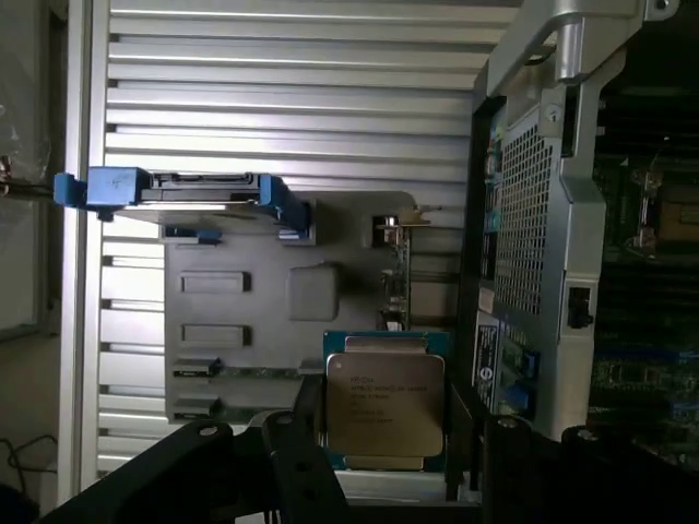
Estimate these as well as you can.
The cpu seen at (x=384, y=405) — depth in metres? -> 0.146
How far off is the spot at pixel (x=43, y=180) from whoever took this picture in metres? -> 1.118
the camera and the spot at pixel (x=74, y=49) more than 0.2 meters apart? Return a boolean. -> true
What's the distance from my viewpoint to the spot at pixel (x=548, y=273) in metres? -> 0.220
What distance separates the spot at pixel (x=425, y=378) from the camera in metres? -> 0.145
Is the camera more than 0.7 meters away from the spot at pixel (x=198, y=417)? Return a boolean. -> false
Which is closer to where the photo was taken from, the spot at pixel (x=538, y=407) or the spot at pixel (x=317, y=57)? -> spot at pixel (x=538, y=407)
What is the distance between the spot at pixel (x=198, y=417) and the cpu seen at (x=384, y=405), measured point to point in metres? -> 0.267
